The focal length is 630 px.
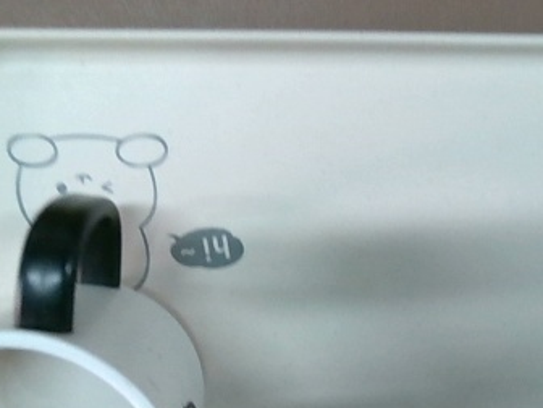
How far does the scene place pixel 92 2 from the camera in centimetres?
23.8

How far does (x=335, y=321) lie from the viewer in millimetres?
248

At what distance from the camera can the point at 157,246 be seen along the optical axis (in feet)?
0.804

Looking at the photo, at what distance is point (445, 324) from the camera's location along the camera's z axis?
0.817ft

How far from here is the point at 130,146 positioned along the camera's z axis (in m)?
0.241

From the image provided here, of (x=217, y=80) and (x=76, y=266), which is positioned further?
(x=217, y=80)

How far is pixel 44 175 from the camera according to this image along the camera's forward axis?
0.795 feet

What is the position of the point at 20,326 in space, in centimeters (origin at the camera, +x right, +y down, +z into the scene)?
(-7.0, 3.4, 17.2)

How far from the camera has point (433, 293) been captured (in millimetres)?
248

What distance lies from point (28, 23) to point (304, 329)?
0.154 metres

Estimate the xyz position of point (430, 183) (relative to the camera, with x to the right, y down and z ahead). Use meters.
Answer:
(0.062, -0.007, 0.243)

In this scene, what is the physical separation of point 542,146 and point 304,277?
10.5 centimetres

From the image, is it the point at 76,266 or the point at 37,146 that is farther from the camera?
the point at 37,146

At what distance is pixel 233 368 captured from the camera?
25.0cm

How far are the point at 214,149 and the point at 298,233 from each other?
0.045m

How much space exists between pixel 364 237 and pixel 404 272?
0.022 m

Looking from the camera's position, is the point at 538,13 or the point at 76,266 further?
the point at 538,13

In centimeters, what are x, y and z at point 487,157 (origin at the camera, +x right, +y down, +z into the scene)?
(8.3, -1.7, 24.2)

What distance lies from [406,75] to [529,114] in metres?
0.050

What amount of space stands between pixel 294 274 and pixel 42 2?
136mm

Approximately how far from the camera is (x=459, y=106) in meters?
0.240
